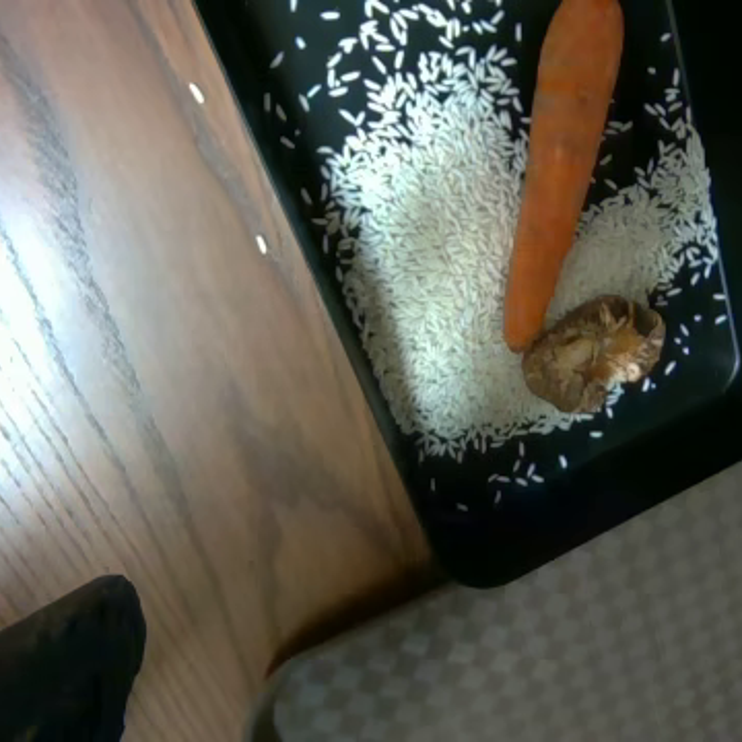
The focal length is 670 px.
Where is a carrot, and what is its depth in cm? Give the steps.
Location: (586, 31)
Endpoints: (528, 167), (588, 181)
Span in pixels = √((588 − 528)² + (181 − 167)²) = 62 px
Physical span ≈ 2.3 cm
Distance = focal length × physical span / span in pixels = 670 × 2.3 / 62 = 24.9 cm
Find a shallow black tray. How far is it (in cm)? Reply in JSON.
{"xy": [714, 415], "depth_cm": 32.8}
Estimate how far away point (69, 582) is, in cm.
26.3
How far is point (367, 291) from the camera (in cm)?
26.2
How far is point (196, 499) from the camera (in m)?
0.270
